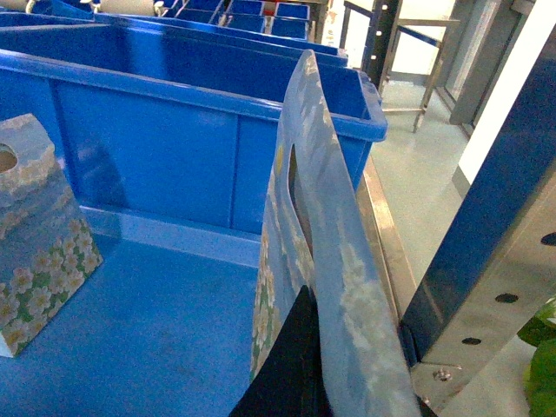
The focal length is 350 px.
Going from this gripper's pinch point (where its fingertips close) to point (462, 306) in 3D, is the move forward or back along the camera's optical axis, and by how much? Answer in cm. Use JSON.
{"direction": "forward", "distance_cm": 11.0}

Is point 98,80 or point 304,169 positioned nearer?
point 304,169

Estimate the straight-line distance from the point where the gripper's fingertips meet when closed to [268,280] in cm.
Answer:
6.8

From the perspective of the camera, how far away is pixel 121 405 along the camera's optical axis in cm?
24.9

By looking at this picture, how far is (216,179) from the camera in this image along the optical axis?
36.8cm

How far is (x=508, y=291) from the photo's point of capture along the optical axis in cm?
20.0

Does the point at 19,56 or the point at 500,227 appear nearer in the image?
the point at 500,227

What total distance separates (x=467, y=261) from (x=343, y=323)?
0.548 ft

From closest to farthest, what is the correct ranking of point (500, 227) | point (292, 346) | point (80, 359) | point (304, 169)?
point (292, 346) < point (304, 169) < point (500, 227) < point (80, 359)

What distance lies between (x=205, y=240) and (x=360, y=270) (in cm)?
33.0

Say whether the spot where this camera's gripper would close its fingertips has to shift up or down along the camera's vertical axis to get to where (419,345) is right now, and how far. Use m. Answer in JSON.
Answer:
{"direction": "down", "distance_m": 0.078}

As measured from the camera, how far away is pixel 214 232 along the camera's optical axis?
0.386 m

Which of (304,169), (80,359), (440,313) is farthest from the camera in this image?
(80,359)

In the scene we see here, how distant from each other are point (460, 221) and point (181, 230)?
0.283 metres

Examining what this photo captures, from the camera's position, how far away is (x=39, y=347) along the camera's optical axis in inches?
10.85

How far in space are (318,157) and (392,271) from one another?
313mm

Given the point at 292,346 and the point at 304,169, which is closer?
the point at 292,346

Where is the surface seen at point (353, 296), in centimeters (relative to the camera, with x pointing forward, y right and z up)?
(7.2, 1.4, -1.7)

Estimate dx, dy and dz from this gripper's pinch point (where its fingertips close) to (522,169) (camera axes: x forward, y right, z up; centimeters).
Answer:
(6.5, 10.4, 4.4)

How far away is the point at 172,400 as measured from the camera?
0.835ft

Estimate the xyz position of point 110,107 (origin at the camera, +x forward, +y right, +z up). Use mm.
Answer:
(341, -171, 105)

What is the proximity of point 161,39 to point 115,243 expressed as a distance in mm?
426

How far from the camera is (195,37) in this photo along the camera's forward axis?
62.4 cm

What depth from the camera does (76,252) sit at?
323 millimetres

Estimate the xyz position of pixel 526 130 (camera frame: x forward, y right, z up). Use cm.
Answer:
(16.6, 11.5, 4.0)

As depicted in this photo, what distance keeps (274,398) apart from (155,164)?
0.348 metres

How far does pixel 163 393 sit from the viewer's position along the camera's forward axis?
258mm
